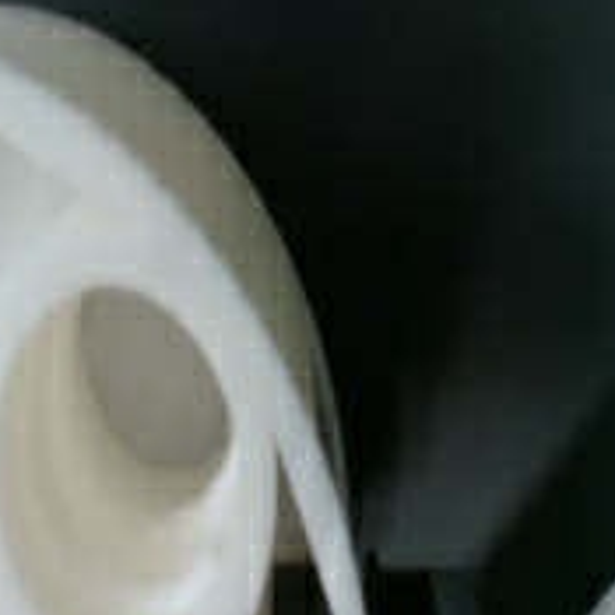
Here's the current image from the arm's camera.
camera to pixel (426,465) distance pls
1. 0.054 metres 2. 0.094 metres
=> 2.
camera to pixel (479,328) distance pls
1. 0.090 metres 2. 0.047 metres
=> 1.
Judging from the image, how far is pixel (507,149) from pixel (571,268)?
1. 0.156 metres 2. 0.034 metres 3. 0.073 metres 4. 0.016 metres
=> 4.
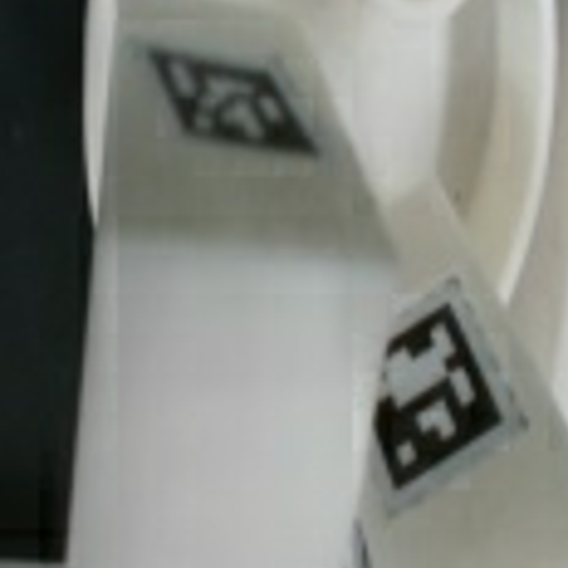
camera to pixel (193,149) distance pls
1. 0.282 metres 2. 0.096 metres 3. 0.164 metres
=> 2.
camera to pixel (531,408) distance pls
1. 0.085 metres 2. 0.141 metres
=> 2.
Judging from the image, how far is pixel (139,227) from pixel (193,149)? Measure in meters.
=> 0.018 metres
